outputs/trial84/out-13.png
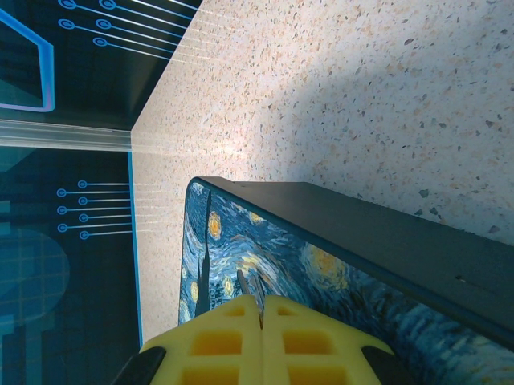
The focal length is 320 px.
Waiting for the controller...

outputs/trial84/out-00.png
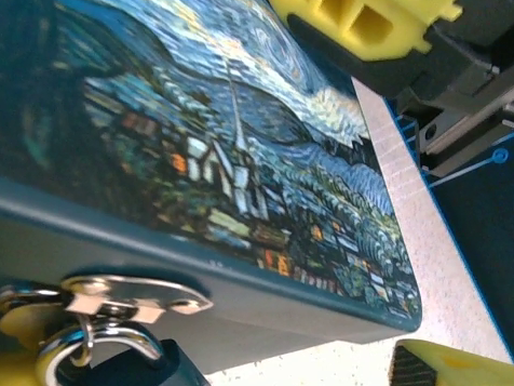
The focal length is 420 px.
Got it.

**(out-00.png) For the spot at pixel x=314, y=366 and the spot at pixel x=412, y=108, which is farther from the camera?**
the spot at pixel x=314, y=366

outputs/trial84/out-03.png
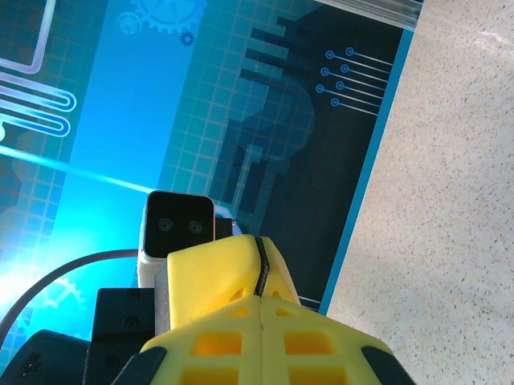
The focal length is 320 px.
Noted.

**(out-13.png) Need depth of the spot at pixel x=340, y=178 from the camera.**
roughly 17.9 cm

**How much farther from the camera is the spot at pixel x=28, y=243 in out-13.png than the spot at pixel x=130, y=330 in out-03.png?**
46.5 cm

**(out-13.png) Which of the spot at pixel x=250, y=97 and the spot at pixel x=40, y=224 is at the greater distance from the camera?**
the spot at pixel x=40, y=224

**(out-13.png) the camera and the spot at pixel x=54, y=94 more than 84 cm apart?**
no

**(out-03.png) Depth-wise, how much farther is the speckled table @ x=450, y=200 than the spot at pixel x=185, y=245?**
roughly 16.8 cm

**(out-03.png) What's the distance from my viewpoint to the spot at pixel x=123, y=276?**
roughly 68.0 cm

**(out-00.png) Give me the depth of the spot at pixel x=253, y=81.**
roughly 9.0 cm

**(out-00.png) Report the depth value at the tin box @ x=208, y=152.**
roughly 6.6 cm

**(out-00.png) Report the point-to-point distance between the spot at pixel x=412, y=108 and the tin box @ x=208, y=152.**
roughly 11.6 cm

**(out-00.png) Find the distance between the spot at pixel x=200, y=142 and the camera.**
roughly 6.5 cm

